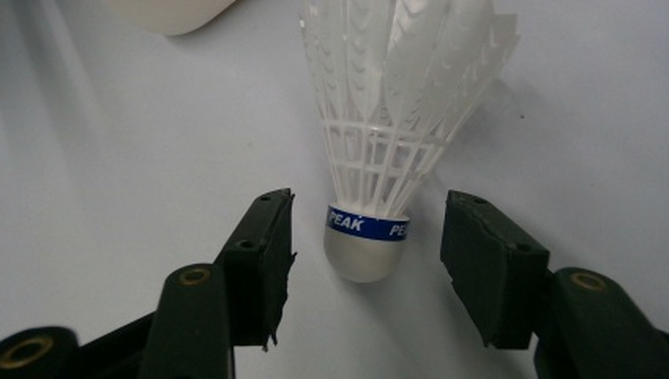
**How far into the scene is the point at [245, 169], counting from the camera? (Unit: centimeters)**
14.3 centimeters

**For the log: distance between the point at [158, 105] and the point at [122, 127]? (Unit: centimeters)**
2.3 centimeters

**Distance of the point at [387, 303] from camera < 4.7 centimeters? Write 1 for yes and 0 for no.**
0

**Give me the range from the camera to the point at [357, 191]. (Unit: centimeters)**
9.1 centimeters

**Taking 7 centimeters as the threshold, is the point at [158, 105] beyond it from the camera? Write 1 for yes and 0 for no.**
1

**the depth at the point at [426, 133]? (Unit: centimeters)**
9.1 centimeters

